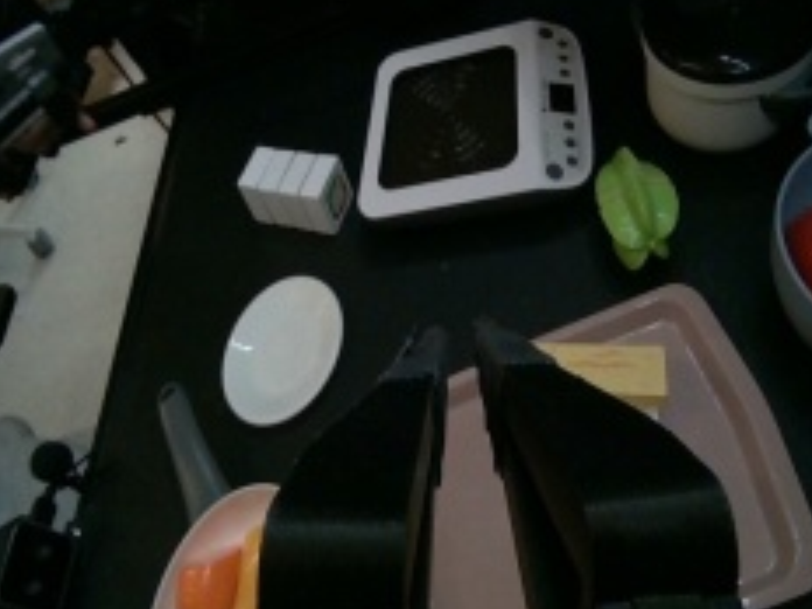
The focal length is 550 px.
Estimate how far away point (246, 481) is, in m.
0.384
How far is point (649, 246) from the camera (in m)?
0.356
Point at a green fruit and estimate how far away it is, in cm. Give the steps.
Position in the image: (638, 204)
Edges: (602, 221), (673, 189)
Size in the image = √((673 - 602)² + (221 - 189)²) = 78 px
Physical size ≈ 4.9 cm
Depth = focal length · physical size / size in the image = 550 · 4.9 / 78 = 34.6 cm
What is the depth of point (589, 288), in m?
0.378
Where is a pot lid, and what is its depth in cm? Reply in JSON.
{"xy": [757, 22], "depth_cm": 35.7}
